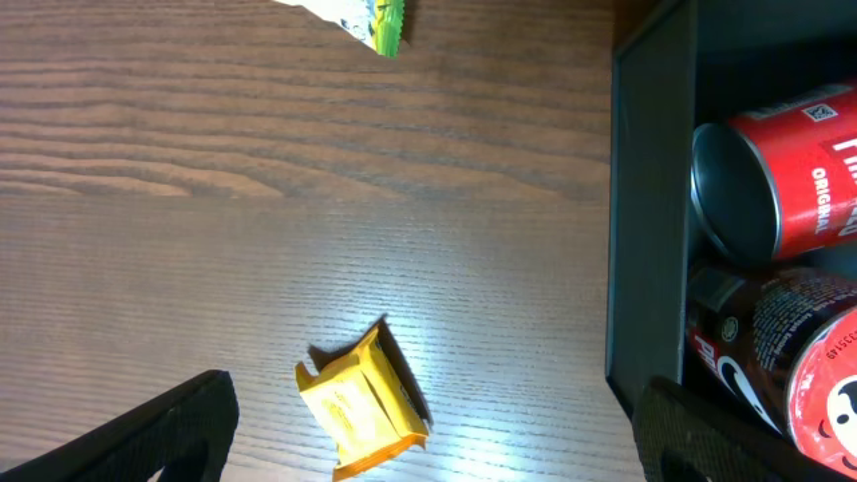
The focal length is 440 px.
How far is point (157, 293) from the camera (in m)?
0.277
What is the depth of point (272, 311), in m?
0.270
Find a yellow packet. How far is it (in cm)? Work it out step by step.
Pixel: (355, 396)
Edge pixels: (317, 420), (401, 386)
Apparent span = √((401 - 317)² + (420 - 386)²) = 91 px
True span ≈ 5.1 cm
Distance from the camera = focal length · true span / apparent span = 440 · 5.1 / 91 = 24.7 cm
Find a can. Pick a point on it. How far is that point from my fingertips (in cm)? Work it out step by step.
Where the fingertips would meet: pixel (427, 394), depth ≈ 9.5 cm
Can: pixel (774, 158), depth ≈ 16.4 cm
Forward = object depth - fingertip depth = 16.4 - 9.5 = 6.9 cm
Right of the fingertips ≈ 13.1 cm
Down from the fingertips ≈ -6.5 cm
Total distance = √(forward² + right² + down²) = √(6.9² + 13.1² + (-6.5)²) = 16.2 cm
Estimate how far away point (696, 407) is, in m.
0.075
